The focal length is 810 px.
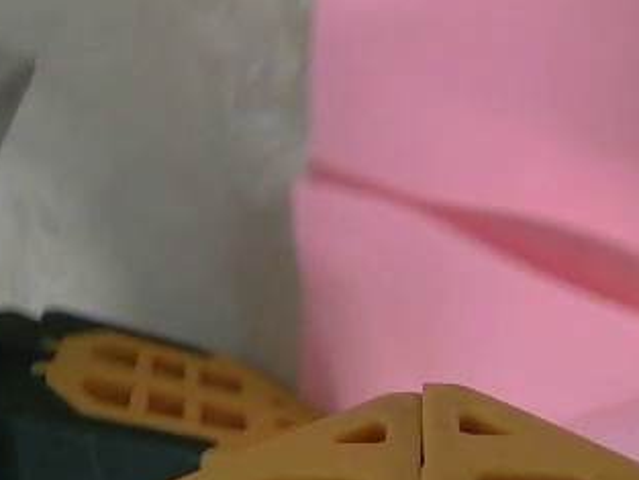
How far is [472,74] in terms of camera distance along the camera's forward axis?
0.139 metres

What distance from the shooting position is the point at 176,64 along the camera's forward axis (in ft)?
0.664

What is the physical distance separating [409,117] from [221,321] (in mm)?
87

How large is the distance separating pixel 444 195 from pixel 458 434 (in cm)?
7.5

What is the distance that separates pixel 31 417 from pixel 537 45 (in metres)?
0.109

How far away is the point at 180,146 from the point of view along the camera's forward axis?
209 millimetres

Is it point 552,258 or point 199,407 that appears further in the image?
point 199,407

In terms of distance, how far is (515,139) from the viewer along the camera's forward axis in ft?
0.445

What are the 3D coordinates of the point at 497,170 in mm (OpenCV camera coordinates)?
(32, -12, 140)

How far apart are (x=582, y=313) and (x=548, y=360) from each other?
0.041 feet

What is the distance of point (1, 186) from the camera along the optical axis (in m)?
0.294

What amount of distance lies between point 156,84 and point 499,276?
4.32 inches

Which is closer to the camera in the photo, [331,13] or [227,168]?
[331,13]

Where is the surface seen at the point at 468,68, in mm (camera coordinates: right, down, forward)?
(27, -30, 139)

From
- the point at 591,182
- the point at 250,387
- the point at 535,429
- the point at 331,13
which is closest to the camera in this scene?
the point at 535,429

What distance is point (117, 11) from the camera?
216 millimetres

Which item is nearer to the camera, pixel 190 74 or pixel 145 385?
pixel 145 385

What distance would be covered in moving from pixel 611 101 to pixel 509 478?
70 mm

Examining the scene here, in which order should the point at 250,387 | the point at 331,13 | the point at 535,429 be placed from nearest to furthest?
the point at 535,429
the point at 331,13
the point at 250,387

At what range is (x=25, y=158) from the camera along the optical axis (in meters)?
0.276

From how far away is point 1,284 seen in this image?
0.313 metres

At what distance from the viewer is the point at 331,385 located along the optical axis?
18.9 cm

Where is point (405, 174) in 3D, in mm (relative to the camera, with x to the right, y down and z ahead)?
(17, -13, 157)
